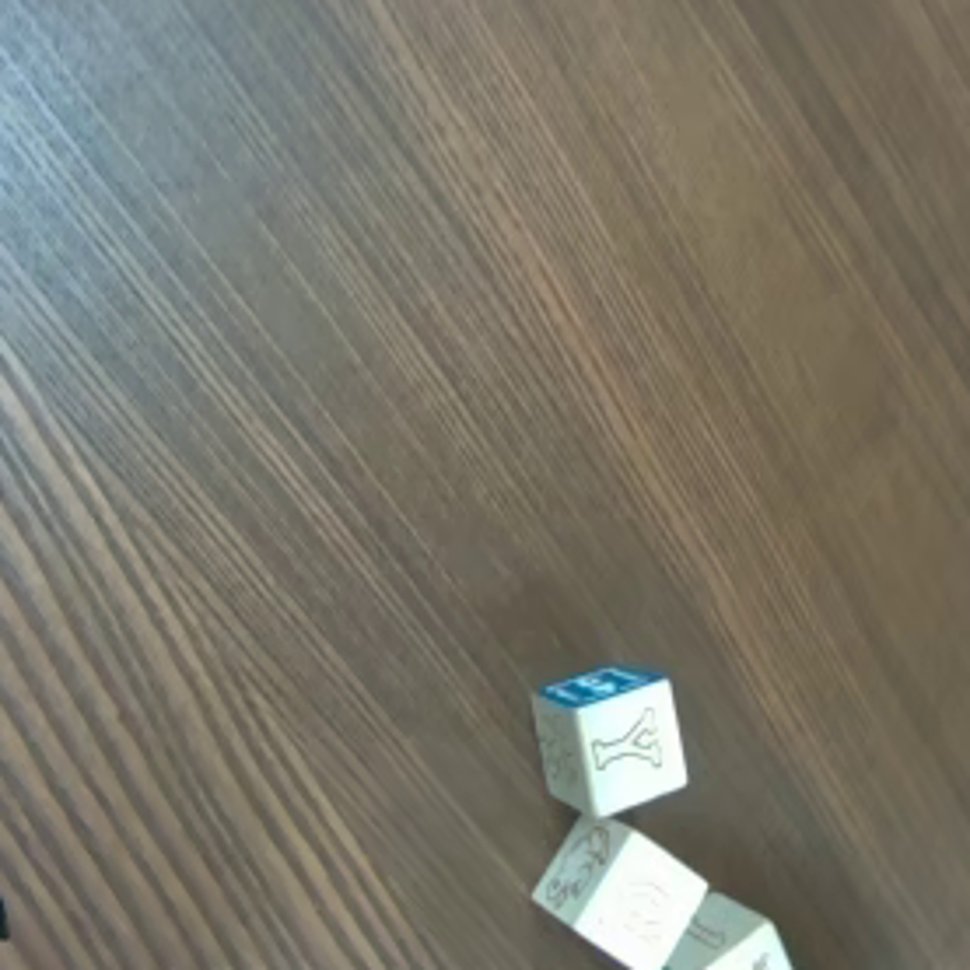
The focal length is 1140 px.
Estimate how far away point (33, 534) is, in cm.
26.7
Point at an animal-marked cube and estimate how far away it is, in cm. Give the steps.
Position in the image: (604, 719)
Edge pixels: (596, 669), (623, 810)
Span in pixels = √((623 - 596)² + (810 - 669)²) = 144 px
Physical span ≈ 3.8 cm
Depth = focal length · physical span / span in pixels = 1140 · 3.8 / 144 = 30.1 cm
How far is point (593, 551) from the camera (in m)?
0.33
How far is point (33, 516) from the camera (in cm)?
26.7
